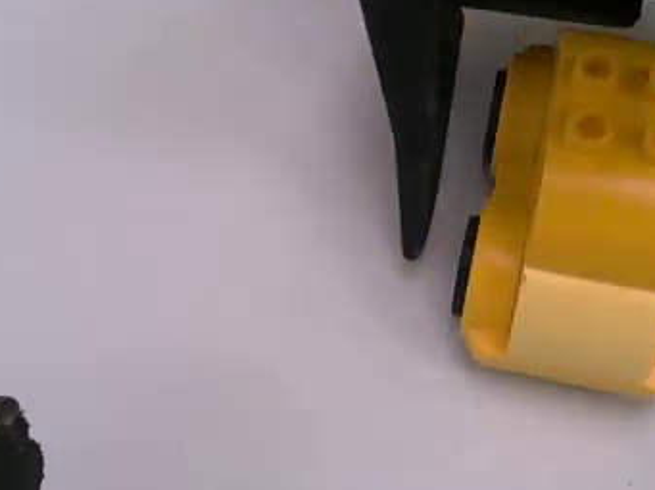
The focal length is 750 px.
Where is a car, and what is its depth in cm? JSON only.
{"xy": [596, 210], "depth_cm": 16.1}
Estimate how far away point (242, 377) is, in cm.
19.5
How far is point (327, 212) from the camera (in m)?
0.218
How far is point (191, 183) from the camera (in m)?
0.224
